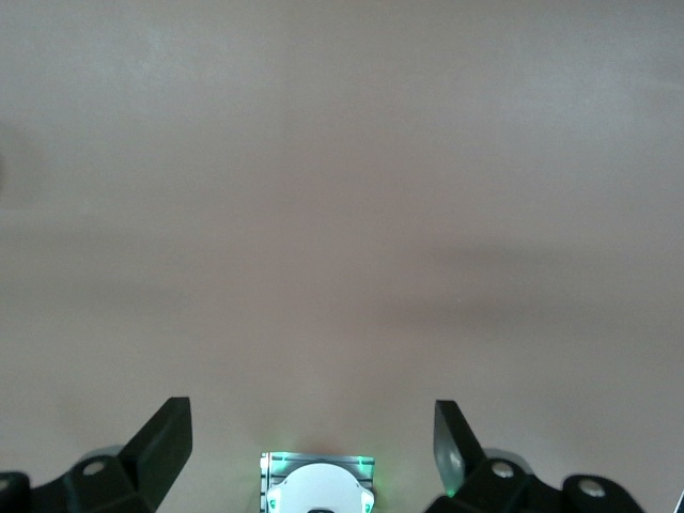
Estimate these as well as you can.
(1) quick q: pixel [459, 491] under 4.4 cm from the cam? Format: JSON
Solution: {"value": false}
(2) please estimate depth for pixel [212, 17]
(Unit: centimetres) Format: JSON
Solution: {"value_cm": 51.7}
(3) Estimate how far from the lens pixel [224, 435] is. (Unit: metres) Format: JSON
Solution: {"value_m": 0.692}
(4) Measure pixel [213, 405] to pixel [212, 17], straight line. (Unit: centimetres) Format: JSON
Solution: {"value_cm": 57.0}
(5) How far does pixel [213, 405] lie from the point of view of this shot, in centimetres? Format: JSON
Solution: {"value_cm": 67.5}
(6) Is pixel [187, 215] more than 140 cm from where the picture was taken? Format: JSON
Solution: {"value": false}
